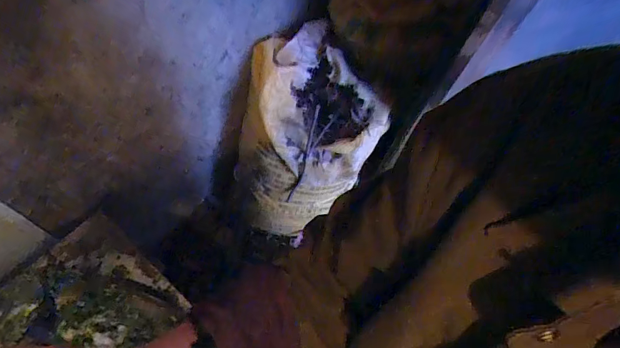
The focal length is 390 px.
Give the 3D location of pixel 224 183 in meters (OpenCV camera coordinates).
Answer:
(-0.281, 0.032, 1.251)

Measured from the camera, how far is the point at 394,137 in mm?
1129

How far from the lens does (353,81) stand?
41.97 inches

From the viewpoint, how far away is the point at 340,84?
3.484ft

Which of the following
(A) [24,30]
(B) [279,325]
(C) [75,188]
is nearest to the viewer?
(B) [279,325]

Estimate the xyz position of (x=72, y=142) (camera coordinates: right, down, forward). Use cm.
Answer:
(-48.5, -6.5, 76.0)

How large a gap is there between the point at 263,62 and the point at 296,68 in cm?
10.7

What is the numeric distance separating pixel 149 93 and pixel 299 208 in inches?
21.58

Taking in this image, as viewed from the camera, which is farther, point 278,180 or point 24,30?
point 278,180

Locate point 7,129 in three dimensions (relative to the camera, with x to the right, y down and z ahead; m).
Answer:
(-0.508, -0.075, 0.619)

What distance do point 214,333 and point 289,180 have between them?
78.6 centimetres

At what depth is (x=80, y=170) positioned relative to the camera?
0.82 meters

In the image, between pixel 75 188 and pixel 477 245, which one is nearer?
pixel 477 245

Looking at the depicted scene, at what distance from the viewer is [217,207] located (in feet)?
4.22

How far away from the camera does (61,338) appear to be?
0.61m

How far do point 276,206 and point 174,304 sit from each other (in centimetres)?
55.0

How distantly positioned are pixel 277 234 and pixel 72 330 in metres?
0.75

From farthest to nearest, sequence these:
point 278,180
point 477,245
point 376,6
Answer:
point 278,180 > point 376,6 > point 477,245

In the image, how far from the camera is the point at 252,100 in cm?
112.0

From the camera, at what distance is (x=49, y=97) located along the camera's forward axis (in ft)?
2.12

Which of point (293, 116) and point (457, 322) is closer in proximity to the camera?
point (457, 322)

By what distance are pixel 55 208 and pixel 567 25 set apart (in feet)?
3.52

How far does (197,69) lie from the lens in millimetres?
906
